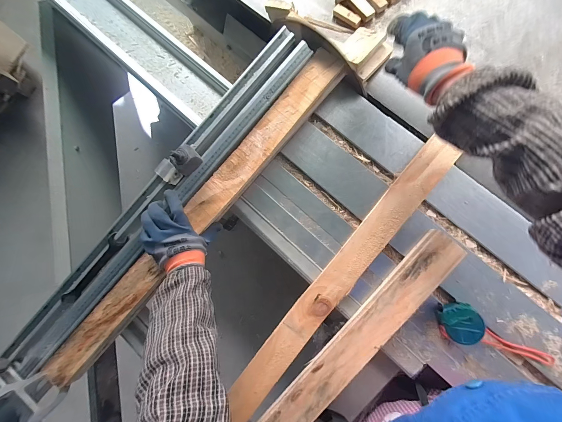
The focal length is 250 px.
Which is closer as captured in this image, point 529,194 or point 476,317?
point 529,194

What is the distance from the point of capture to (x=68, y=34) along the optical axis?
1.10m

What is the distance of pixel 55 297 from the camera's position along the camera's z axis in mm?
485

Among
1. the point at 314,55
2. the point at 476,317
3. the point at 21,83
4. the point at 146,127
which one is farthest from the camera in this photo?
the point at 21,83

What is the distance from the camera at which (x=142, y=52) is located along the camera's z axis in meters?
0.73

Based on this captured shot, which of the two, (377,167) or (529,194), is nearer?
(529,194)

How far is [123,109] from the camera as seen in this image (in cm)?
150.1

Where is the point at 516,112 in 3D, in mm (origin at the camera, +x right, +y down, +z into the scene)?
(262, -109, 280)

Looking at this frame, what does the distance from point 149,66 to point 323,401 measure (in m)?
0.91

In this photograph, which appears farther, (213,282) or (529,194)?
(213,282)

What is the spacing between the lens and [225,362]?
51.1 centimetres

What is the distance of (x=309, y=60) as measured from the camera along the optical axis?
0.49 m

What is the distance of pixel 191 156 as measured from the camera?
458mm

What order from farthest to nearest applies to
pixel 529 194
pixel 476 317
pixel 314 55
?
pixel 314 55, pixel 476 317, pixel 529 194

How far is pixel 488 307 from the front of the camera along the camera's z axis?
17.74 inches

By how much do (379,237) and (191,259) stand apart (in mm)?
343

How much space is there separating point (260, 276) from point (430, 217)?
1.225ft

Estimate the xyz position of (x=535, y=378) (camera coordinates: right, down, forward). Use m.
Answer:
(0.444, 0.292, 0.440)

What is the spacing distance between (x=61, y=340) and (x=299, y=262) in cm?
49.5

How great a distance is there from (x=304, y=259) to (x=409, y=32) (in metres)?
0.40

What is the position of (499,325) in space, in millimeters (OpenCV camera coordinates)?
(386, 202, 446)

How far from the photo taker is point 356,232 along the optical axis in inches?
18.92

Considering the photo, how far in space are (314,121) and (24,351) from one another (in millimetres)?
743
